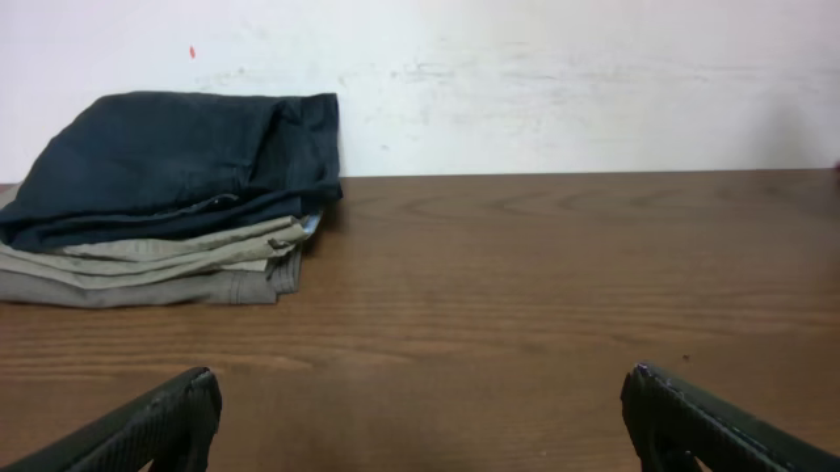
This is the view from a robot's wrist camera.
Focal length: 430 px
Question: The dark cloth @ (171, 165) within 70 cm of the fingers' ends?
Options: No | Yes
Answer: Yes

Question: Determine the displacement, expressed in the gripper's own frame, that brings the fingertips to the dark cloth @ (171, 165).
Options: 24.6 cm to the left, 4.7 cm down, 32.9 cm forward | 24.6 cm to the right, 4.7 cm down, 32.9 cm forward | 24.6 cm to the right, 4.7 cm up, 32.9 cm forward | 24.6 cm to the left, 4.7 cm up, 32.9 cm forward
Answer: 24.6 cm to the left, 4.7 cm down, 32.9 cm forward

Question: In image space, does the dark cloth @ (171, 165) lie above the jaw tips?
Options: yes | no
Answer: yes

